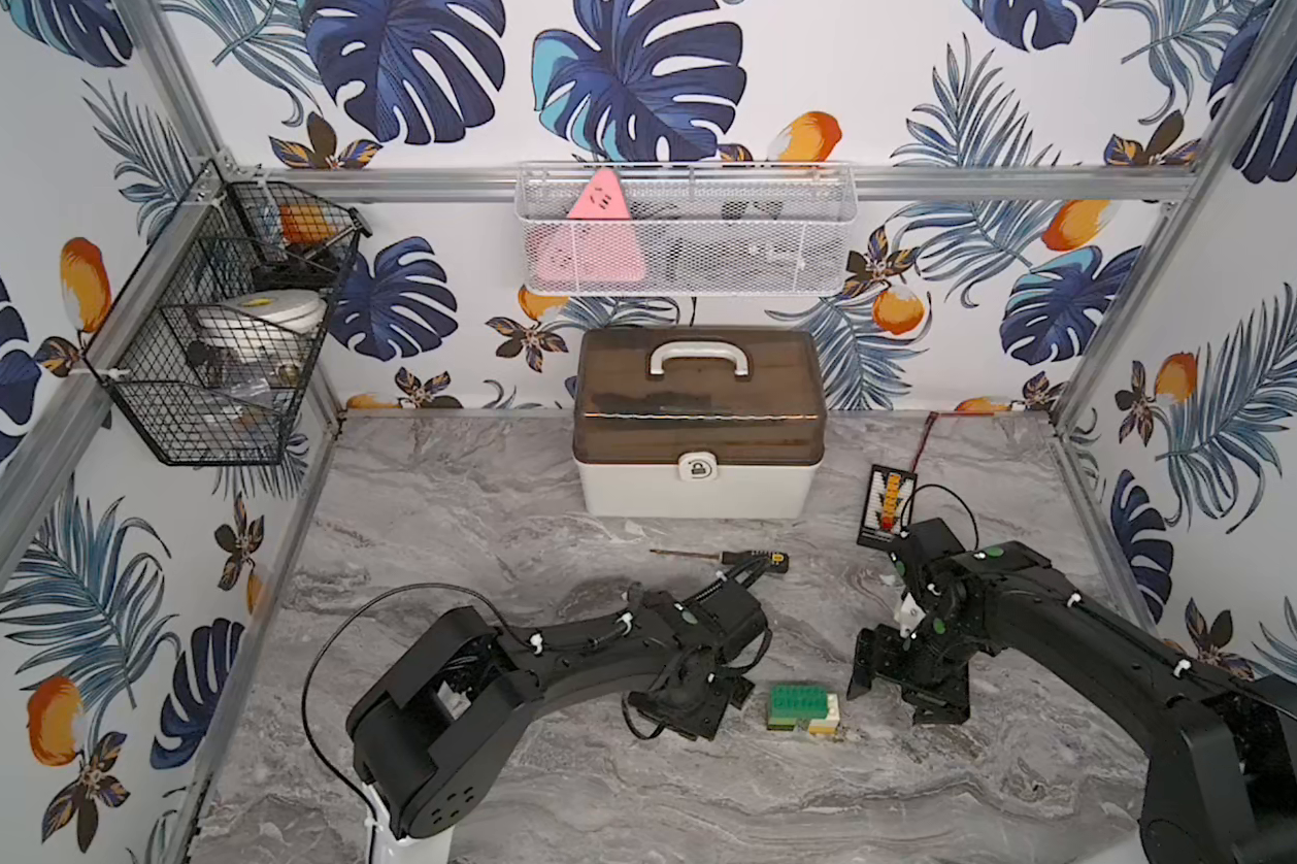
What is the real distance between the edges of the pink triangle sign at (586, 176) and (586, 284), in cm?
12.2
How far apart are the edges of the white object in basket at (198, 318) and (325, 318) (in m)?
0.12
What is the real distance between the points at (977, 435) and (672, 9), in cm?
75.8
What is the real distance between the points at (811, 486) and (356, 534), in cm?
64.0
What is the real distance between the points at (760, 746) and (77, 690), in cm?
70.1
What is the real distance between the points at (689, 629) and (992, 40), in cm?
71.8
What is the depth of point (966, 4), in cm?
81.0
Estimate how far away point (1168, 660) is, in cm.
51.1
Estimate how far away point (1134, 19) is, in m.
0.82
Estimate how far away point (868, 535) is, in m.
1.07
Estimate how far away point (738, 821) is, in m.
0.84
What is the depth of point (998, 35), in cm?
83.2
